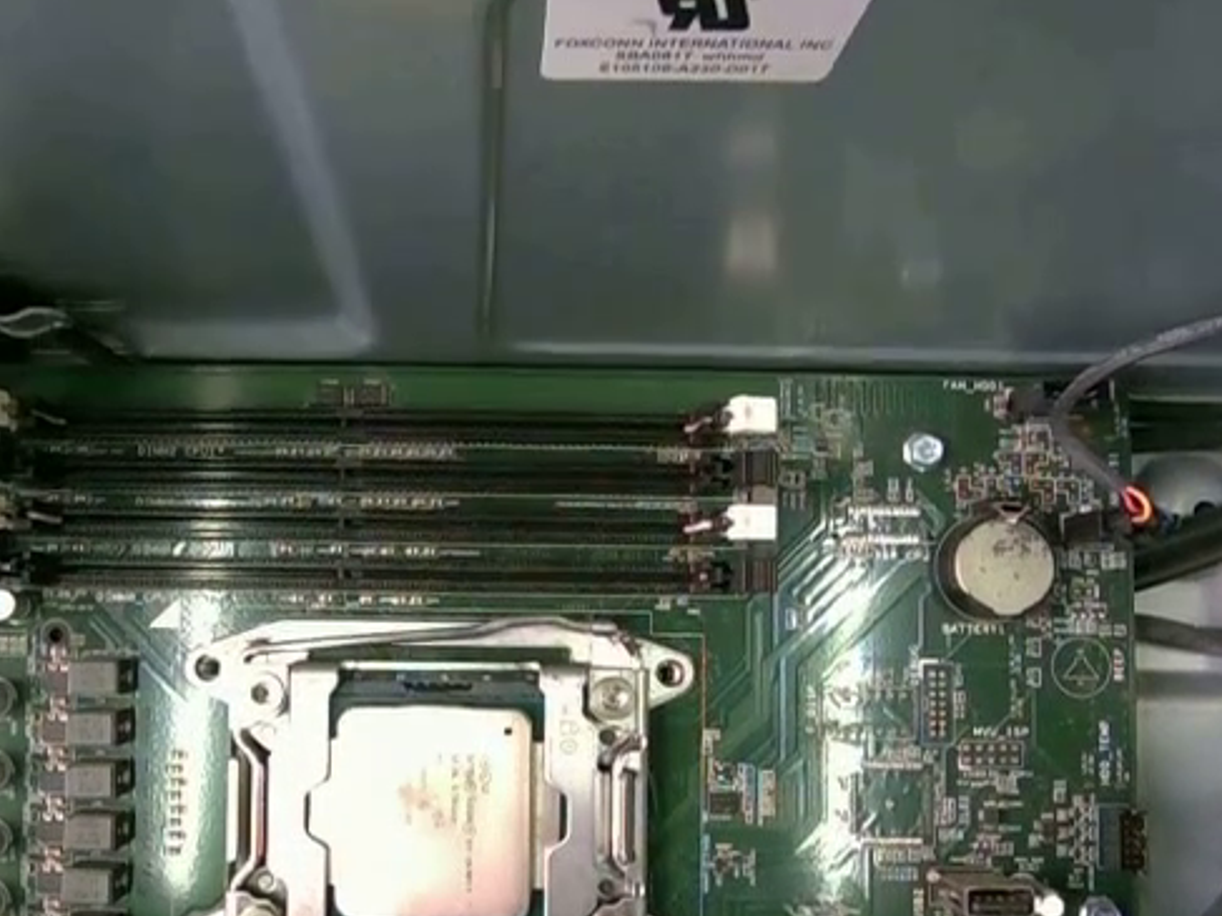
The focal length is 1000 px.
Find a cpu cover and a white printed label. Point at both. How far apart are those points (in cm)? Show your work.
Cpu cover: pixel (613, 774), depth ≈ 19.6 cm
White printed label: pixel (711, 28), depth ≈ 9.6 cm
Offset across the image ≈ 9.1 cm
Depth offset = 19.6 − 9.6 = 10.0 cm
Distance = √(offset across the image² + depth offset²) = √(9.1² + 10.0²) = 13.5 cm
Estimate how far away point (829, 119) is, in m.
0.11
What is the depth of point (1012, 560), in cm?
19.7
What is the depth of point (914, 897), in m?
0.20
